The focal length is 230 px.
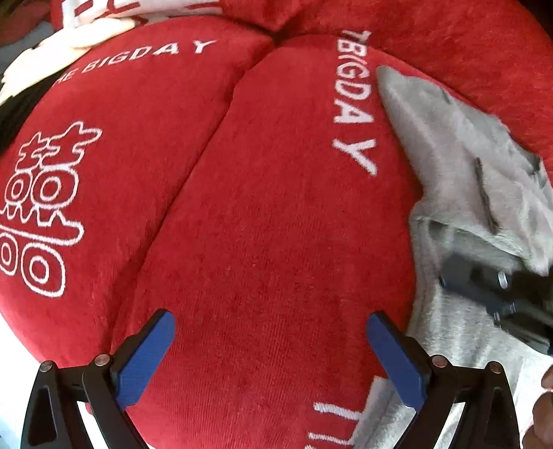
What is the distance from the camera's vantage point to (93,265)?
14.0cm

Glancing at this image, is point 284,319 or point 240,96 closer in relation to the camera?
point 284,319

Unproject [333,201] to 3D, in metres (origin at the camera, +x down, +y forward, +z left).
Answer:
(-0.015, 0.147, -0.037)

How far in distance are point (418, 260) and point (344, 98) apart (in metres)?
0.147

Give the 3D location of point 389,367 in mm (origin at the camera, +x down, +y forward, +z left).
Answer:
(59, 76, -49)

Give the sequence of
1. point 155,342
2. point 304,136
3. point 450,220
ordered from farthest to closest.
point 304,136 > point 450,220 > point 155,342

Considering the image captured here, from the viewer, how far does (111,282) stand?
0.141m

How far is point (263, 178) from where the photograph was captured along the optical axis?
15.7 cm

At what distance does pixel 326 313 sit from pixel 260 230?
64mm

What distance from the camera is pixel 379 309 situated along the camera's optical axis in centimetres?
12.5

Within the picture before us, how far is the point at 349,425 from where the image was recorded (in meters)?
0.103

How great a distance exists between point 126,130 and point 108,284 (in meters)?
0.137

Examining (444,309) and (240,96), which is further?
(240,96)

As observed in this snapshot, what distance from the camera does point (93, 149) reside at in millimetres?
160

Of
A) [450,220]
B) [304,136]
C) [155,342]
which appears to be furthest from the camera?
[304,136]

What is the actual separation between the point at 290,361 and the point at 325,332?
0.027 meters

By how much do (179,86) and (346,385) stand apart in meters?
0.287

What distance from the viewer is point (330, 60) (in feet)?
0.655

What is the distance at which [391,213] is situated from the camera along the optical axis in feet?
0.471

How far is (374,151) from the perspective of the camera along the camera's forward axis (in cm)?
15.9

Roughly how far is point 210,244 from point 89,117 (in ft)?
0.676

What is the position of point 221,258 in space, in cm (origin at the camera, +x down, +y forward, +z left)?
(2.1, 14.1, 3.4)
